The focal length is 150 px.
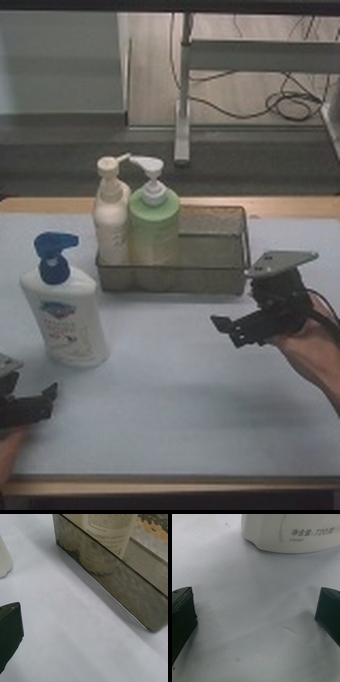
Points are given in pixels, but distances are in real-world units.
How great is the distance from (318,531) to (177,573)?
10.5 centimetres

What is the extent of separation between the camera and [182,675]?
8.4 cm

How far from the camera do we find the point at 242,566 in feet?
0.386

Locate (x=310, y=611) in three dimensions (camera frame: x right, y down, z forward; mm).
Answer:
(37, 9, 107)

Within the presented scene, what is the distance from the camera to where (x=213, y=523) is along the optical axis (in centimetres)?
13.4

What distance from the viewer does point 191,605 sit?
0.083 meters

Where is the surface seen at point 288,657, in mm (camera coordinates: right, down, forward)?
(20, 36, 94)

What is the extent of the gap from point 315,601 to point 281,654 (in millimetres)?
44

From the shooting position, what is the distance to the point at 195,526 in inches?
5.18

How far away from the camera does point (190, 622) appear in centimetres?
8.3

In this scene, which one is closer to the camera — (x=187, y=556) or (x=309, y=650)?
(x=309, y=650)

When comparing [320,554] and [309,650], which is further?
[320,554]

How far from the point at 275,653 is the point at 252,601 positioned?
1.45 inches

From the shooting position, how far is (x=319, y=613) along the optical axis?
0.098 metres

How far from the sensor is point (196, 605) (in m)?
0.102

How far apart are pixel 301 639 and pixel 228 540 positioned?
9.6 cm

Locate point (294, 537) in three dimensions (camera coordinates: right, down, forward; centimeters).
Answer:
(2.7, -4.2, 10.8)

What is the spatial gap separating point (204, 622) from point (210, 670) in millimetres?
29

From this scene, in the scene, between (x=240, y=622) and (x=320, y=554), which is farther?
(x=320, y=554)

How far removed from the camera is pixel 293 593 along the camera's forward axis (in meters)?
0.112
